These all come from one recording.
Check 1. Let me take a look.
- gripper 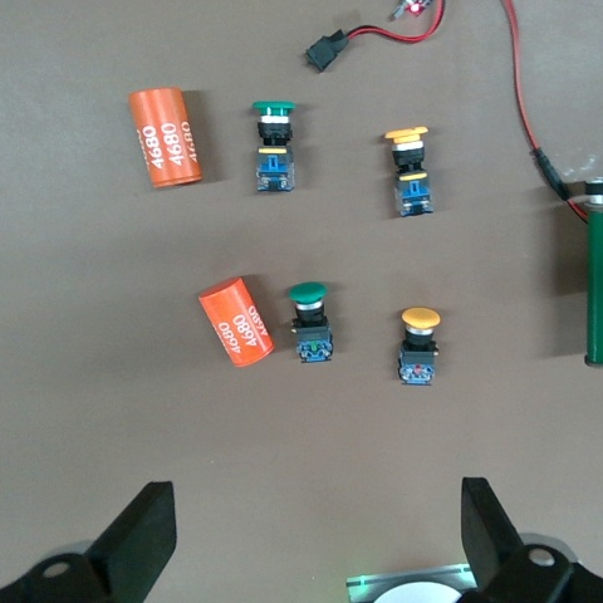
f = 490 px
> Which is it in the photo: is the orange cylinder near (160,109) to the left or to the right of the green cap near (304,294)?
Left
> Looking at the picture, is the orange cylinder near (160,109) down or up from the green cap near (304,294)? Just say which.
Up
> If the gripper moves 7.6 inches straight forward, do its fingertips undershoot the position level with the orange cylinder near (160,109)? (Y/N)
Y
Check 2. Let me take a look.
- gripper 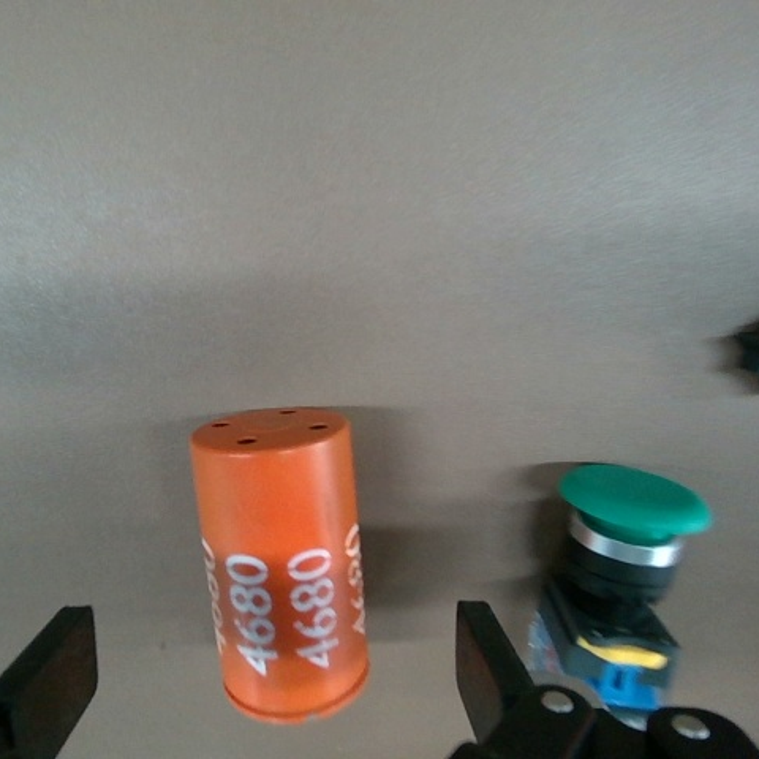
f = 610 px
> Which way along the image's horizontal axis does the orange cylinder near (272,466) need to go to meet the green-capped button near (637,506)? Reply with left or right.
Right
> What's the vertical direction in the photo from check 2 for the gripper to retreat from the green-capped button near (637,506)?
Down
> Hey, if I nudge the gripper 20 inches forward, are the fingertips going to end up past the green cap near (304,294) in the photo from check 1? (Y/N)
Y
